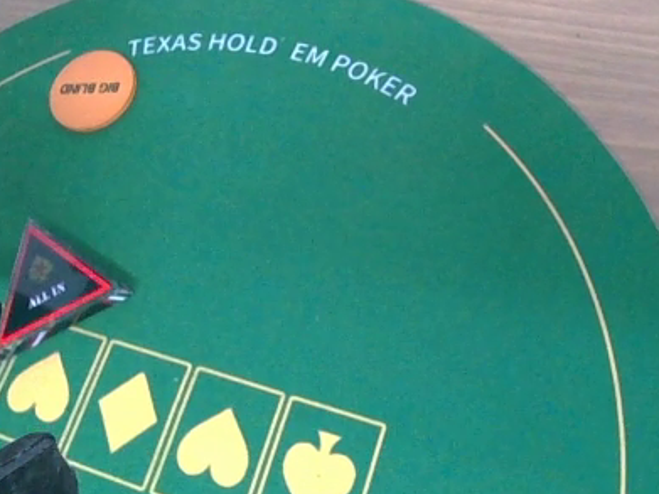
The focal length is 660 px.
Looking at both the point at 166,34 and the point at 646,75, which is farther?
the point at 166,34

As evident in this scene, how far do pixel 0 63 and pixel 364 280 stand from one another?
255 millimetres

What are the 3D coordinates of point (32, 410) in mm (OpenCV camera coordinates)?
(-133, 74, 308)

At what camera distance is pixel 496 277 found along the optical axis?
277mm

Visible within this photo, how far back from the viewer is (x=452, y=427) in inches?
10.26

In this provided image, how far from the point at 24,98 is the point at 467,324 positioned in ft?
0.894

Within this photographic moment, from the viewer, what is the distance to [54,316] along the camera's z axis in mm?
310

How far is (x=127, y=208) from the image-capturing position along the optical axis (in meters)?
0.334

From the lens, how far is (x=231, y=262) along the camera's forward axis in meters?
0.309

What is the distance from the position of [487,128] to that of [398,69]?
0.056 m

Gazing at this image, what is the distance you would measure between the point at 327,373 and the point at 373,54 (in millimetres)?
160

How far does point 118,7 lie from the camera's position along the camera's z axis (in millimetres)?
383

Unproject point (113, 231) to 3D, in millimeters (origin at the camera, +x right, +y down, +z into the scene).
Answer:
(-105, -7, 331)

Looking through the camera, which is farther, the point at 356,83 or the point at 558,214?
the point at 356,83

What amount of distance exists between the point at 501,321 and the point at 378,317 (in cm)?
5.2

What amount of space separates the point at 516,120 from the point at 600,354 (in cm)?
11.3

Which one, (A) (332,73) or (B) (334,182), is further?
(A) (332,73)

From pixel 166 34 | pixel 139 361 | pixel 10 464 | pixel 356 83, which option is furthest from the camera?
pixel 166 34

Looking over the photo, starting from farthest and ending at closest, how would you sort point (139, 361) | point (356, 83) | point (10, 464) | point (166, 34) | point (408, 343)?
point (166, 34) > point (356, 83) > point (139, 361) > point (408, 343) > point (10, 464)

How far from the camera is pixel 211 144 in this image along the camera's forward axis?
1.100 feet

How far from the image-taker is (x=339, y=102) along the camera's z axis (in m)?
0.326

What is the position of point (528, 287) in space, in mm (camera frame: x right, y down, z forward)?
(84, 17, 272)

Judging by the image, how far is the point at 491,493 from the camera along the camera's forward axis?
9.79 inches
